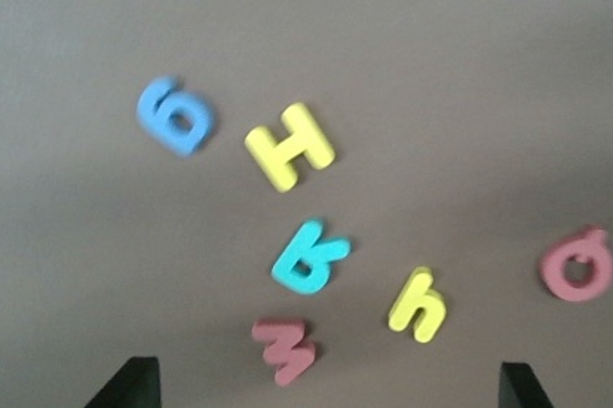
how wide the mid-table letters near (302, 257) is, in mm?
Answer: 25
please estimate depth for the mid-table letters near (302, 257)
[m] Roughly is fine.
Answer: 0.27
